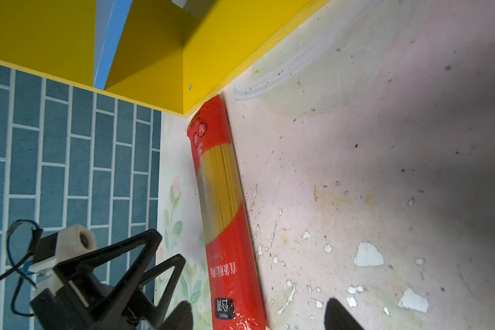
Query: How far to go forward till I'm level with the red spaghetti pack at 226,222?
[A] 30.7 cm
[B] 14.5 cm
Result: [B]
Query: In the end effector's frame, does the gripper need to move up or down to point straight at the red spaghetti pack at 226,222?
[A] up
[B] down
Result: [B]
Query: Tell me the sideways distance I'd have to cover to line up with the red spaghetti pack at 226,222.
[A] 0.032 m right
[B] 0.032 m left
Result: [B]
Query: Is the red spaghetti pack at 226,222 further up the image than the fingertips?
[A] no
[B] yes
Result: [B]
